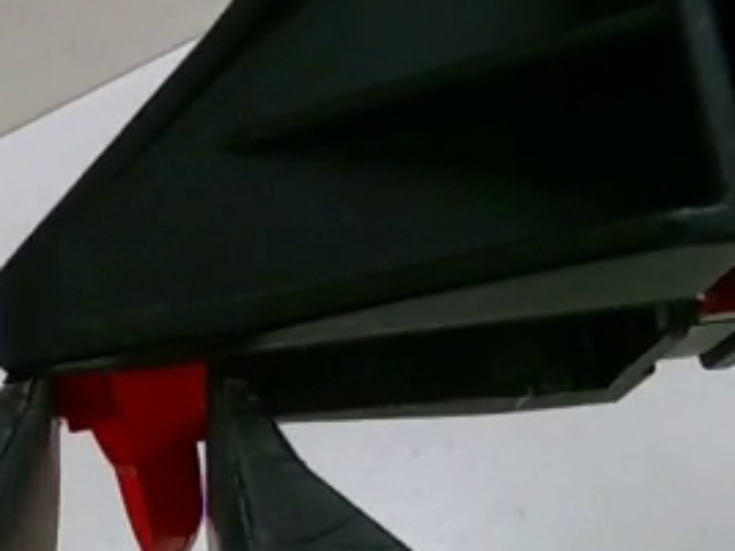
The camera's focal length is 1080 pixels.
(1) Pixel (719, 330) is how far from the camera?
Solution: 6.0in
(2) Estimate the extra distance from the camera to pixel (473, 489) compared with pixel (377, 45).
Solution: 15.5in
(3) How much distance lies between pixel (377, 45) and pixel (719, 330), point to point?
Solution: 2.4in
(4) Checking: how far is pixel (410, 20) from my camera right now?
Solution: 5.1in
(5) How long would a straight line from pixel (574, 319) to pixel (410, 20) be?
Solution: 2.5in
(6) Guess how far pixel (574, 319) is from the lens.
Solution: 6.8in
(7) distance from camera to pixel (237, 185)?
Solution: 5.0in
